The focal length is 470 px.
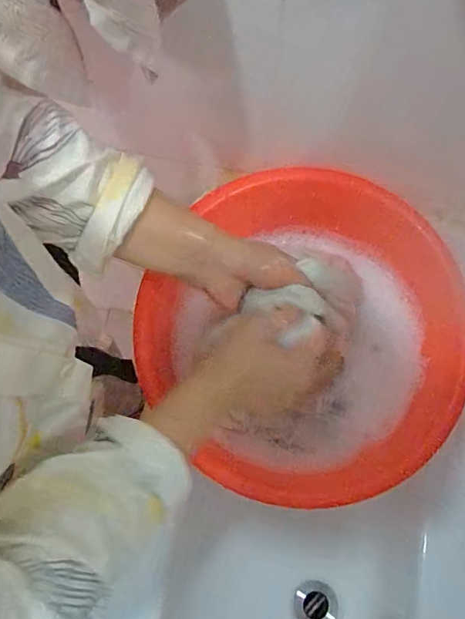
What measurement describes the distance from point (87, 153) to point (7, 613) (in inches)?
11.70

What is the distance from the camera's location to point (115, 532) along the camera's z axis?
1.031ft

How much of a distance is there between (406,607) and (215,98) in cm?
62.8

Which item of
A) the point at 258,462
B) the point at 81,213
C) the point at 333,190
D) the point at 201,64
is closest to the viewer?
the point at 81,213

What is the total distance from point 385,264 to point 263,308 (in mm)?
240

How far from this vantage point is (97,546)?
304 mm

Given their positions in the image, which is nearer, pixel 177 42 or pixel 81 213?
pixel 81 213

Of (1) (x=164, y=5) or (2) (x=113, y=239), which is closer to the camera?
(1) (x=164, y=5)

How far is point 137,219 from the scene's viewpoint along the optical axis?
386 millimetres

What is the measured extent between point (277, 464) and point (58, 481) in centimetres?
24.6

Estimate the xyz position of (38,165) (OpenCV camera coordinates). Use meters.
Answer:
(-0.138, -0.103, 0.346)

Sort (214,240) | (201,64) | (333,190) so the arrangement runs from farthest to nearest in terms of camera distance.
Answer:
(333,190) → (201,64) → (214,240)

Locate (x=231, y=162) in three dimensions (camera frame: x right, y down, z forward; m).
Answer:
(0.000, -0.185, 0.597)

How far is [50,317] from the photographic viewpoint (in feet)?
1.19

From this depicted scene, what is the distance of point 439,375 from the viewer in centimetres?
52.8

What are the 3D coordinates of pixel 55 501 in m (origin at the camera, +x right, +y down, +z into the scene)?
(-0.116, 0.126, 0.316)

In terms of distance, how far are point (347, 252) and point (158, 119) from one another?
27.8 cm

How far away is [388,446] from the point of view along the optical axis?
51.4 cm

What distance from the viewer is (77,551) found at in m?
0.30

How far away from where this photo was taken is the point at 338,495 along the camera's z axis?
47.1cm

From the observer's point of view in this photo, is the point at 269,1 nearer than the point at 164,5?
No

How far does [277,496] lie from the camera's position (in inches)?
18.59

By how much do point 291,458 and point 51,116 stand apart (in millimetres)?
392
